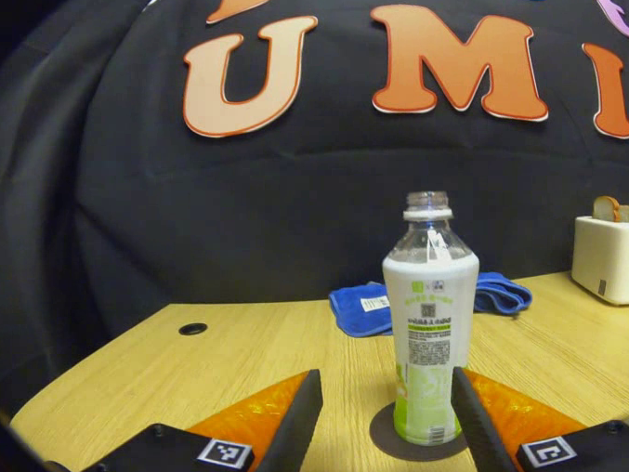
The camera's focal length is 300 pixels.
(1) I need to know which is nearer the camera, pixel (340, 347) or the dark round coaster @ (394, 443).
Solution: the dark round coaster @ (394, 443)
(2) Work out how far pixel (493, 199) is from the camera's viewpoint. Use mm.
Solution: 455 mm
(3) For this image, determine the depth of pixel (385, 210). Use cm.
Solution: 49.0 cm
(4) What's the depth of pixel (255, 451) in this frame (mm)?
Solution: 71 mm
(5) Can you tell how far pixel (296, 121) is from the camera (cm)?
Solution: 48.6 cm
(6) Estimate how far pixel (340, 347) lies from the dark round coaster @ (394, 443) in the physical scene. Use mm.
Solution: 187 mm
